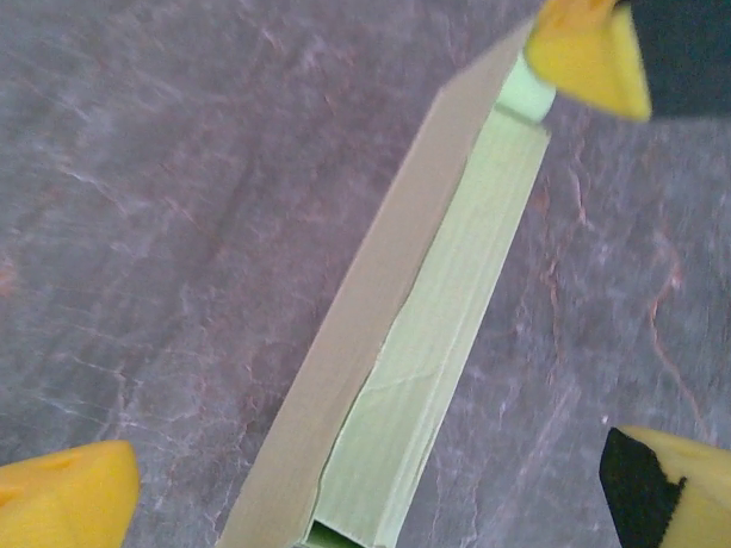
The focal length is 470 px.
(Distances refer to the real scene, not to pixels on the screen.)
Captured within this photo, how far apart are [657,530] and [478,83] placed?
12.6 cm

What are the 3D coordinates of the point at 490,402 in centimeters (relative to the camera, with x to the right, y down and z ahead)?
(6.4, 6.5, 23.9)

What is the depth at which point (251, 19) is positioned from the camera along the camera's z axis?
28.7cm

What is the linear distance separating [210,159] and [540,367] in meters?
0.21

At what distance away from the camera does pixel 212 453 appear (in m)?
0.21

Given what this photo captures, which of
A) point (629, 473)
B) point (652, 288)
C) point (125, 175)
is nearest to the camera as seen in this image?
point (629, 473)

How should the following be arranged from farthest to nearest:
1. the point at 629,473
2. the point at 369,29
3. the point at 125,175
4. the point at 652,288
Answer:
1. the point at 369,29
2. the point at 652,288
3. the point at 125,175
4. the point at 629,473

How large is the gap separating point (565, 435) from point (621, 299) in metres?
0.09

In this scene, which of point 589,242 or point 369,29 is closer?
point 589,242

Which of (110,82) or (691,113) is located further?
(110,82)

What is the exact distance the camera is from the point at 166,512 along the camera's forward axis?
203 mm

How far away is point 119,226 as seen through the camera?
23.7 cm

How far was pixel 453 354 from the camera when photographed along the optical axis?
0.443 feet

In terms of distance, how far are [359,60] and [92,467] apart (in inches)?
10.69

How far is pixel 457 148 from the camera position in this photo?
0.465 feet

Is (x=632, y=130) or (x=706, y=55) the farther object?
(x=632, y=130)

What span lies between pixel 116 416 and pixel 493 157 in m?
0.20

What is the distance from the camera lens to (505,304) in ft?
0.84

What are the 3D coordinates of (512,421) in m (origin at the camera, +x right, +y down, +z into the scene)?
(0.075, 0.075, 0.237)

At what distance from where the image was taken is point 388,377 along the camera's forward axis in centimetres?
12.7

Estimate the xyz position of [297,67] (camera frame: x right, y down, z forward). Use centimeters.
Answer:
(-4.1, -12.4, 28.2)

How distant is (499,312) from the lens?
0.833 feet

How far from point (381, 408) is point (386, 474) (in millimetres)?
17
